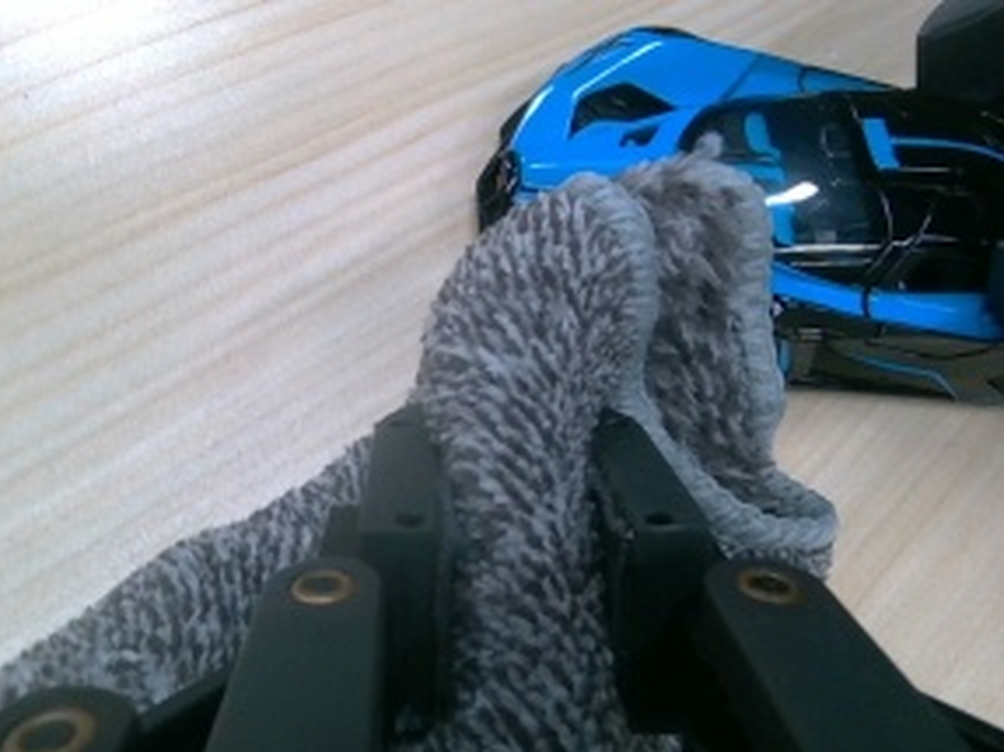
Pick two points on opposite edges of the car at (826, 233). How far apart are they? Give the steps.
True span ≈ 6.1 cm
Endpoints: (813, 384), (841, 74)
Apparent span = √((841 - 813)² + (384 - 74)²) = 311 px
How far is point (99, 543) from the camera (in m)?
0.112
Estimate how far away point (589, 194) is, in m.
0.085
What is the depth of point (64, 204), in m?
0.133
